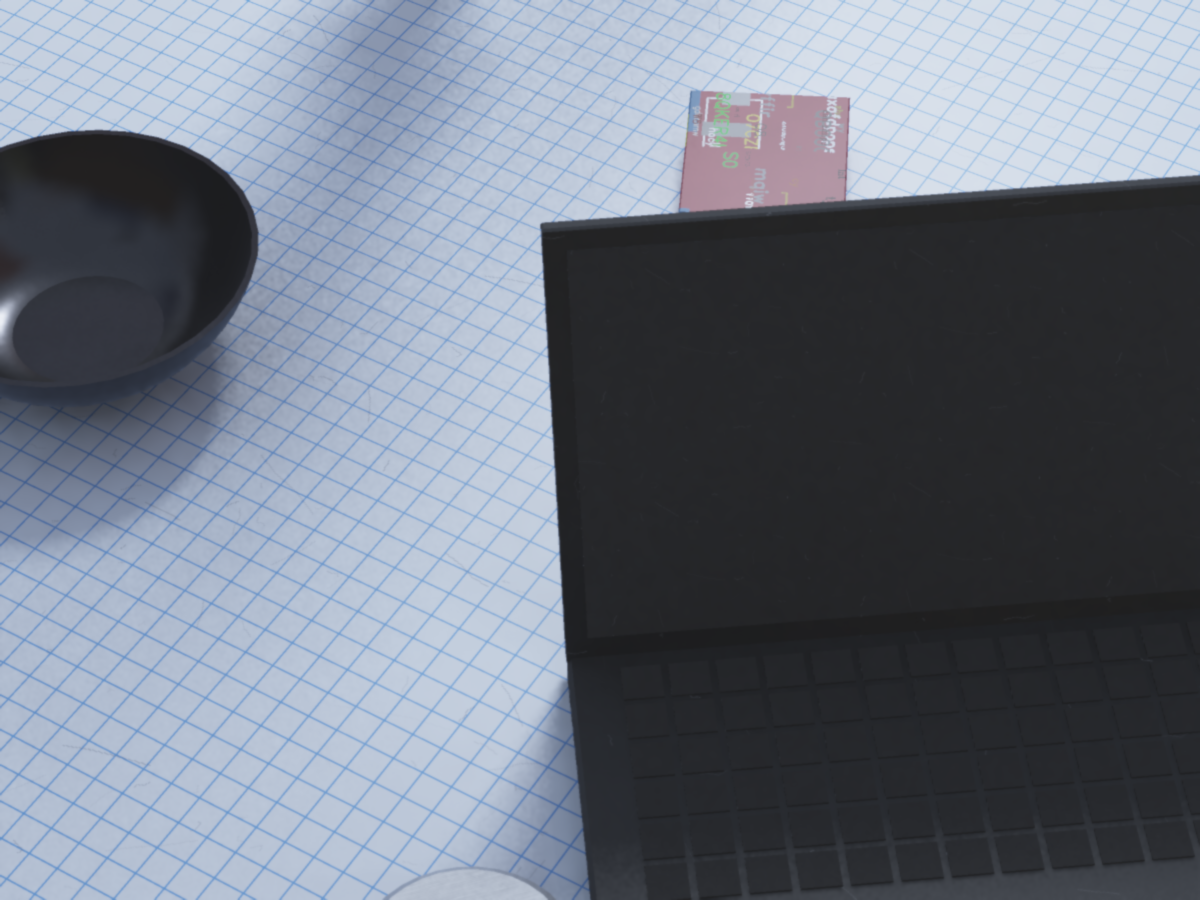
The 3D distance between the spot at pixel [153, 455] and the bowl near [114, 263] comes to 0.12 m.
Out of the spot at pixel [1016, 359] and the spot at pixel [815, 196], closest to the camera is the spot at pixel [1016, 359].
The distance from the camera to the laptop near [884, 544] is 1.15 m.
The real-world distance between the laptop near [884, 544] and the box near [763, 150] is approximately 0.26 m.
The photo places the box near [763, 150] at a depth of 1.35 m.
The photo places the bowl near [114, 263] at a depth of 1.33 m.
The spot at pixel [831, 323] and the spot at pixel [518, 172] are 0.31 m apart.
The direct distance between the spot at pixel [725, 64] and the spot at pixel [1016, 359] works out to 0.36 m.
